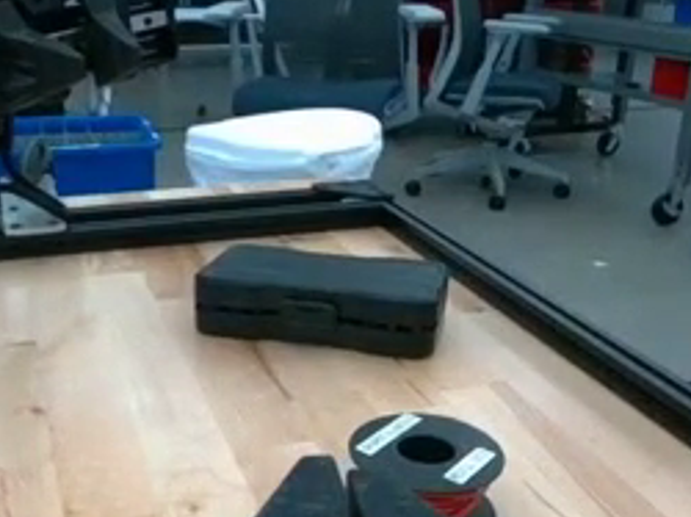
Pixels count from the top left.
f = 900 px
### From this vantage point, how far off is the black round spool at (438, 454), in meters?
Looks like 0.398 m.

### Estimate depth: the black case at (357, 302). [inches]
The black case at (357, 302) sits about 21.9 in away.

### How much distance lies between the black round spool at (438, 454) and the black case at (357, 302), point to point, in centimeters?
Straight line: 17.6 cm.

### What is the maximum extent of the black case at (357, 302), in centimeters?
It comes to about 15.7 cm.

